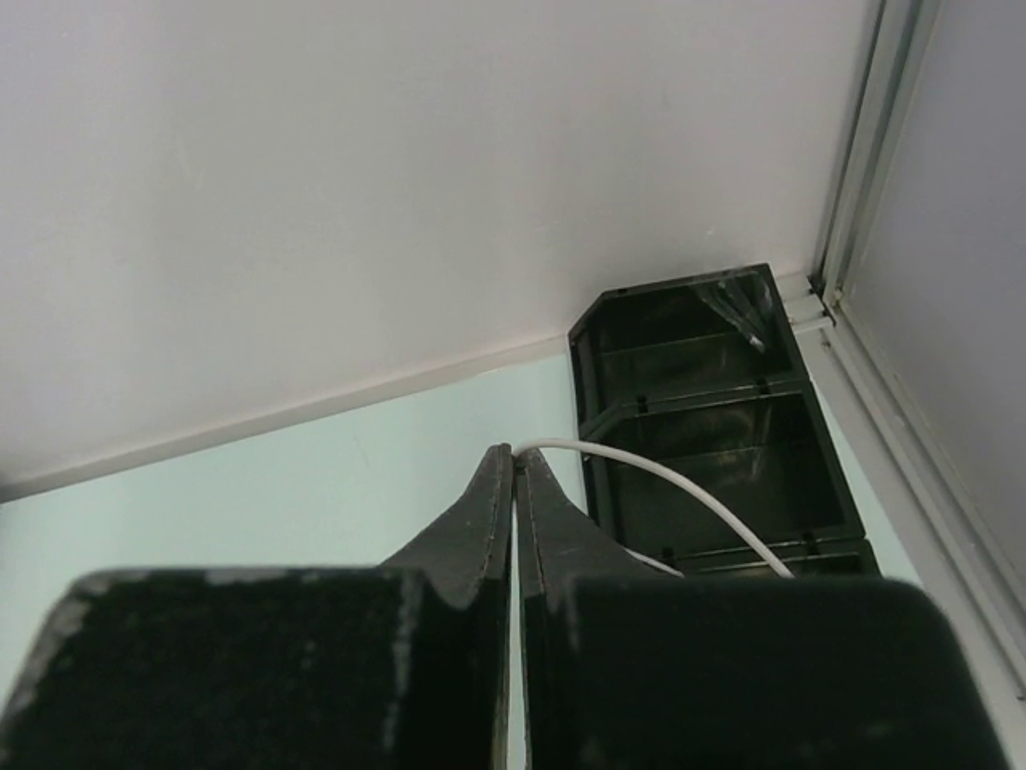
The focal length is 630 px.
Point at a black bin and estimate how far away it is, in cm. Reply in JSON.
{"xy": [710, 332], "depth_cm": 54.3}
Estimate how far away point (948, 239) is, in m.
0.44
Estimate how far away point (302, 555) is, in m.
0.56
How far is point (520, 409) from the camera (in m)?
0.60
